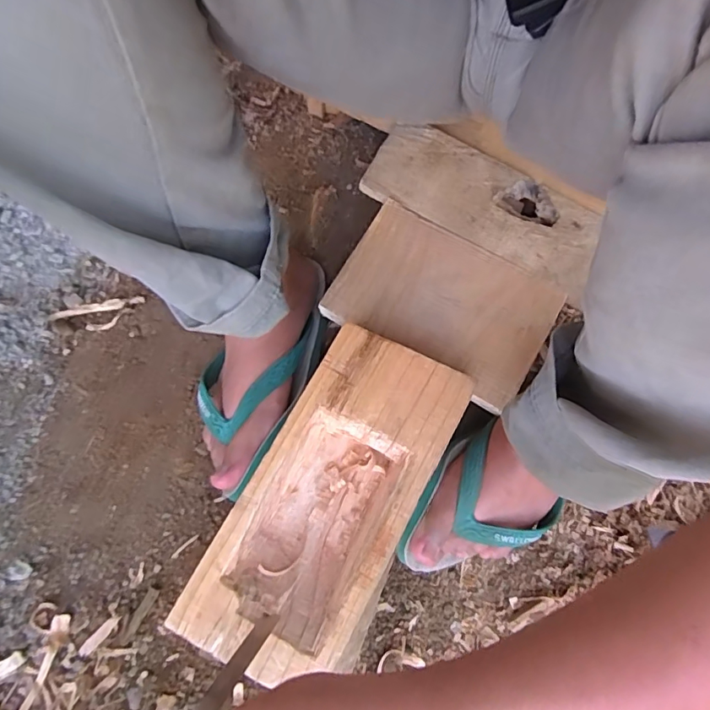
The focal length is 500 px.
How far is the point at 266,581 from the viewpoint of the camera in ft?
1.21

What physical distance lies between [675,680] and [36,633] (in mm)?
473

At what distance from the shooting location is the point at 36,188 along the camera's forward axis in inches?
9.38

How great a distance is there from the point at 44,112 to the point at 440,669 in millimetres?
282

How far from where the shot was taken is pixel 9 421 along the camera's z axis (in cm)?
47.5

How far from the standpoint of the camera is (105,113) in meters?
0.22

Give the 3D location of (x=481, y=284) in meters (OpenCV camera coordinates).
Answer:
(0.117, -0.064, 0.453)

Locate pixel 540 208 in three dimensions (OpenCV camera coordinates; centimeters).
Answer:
(18.2, -14.3, 48.0)

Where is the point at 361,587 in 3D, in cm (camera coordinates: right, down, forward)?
(0.6, 16.5, 35.0)

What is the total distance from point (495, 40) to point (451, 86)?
41 mm

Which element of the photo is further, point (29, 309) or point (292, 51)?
point (29, 309)

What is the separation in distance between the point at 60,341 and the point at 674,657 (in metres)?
0.54

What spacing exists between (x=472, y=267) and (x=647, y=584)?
12.55 inches

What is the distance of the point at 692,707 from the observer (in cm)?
16.0

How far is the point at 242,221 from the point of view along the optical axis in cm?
36.0

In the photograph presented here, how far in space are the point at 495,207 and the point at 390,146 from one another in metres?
0.12

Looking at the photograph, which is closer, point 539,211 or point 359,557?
point 359,557

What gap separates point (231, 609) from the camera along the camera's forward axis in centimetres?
34.9

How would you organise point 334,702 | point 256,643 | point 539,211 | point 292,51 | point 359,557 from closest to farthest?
point 334,702, point 292,51, point 256,643, point 359,557, point 539,211

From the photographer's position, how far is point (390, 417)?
383mm

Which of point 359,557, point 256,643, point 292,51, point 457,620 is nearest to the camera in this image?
point 292,51

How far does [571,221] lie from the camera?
0.47m

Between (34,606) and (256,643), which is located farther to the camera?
(34,606)
